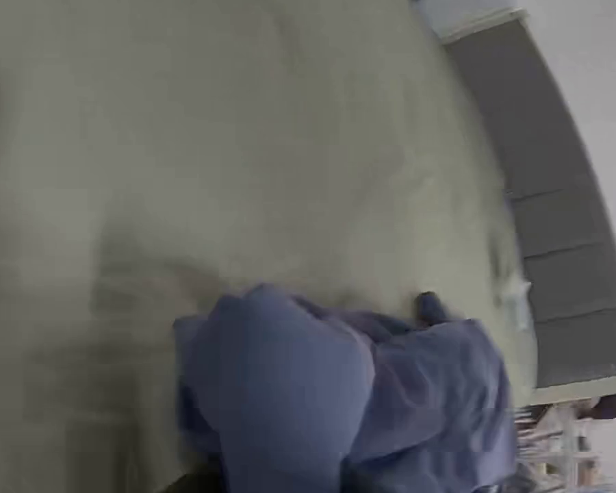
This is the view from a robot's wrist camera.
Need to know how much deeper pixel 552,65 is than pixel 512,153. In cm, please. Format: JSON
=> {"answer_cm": 36.8}
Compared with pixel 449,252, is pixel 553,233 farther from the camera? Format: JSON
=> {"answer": true}
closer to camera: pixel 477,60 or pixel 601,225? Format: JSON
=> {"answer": "pixel 601,225"}
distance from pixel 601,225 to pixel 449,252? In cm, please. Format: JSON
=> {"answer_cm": 72.8}
